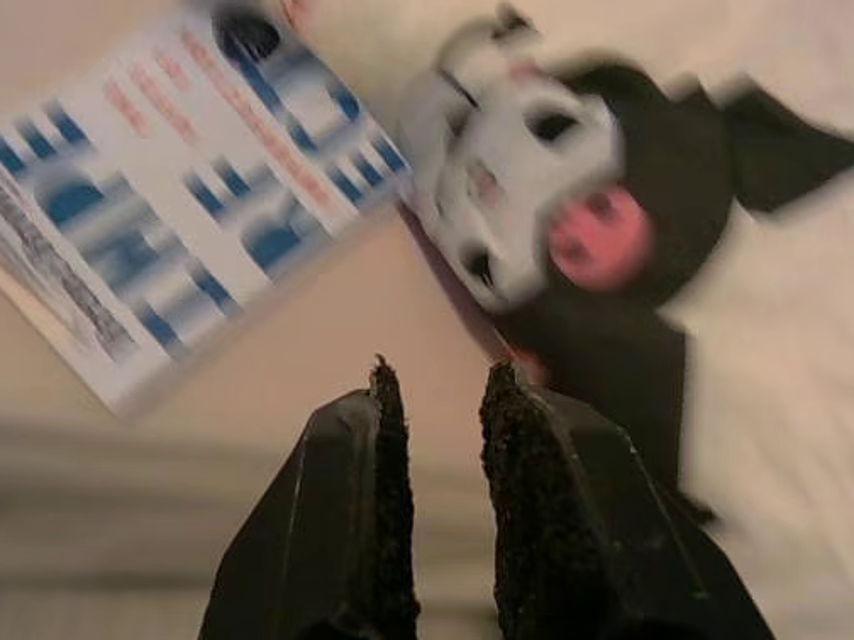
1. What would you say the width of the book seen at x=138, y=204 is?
18.3 centimeters
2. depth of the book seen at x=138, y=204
31.3 centimeters
